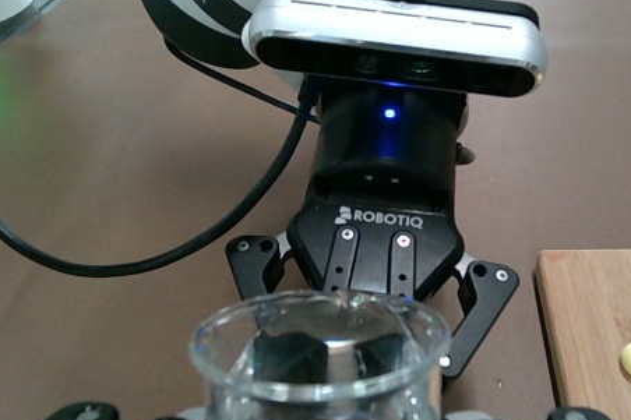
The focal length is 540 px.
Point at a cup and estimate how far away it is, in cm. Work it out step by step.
Position in the image: (324, 401)
Opposite edges: (207, 405), (439, 405)
Size in the image = 439 - 207 = 232 px
Real size ~ 5.0 cm
Distance from the camera = focal length * real size / size in the image = 540 * 5.0 / 232 = 11.6 cm
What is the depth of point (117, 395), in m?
0.31
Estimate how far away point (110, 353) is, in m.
0.33
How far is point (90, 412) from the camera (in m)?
0.10
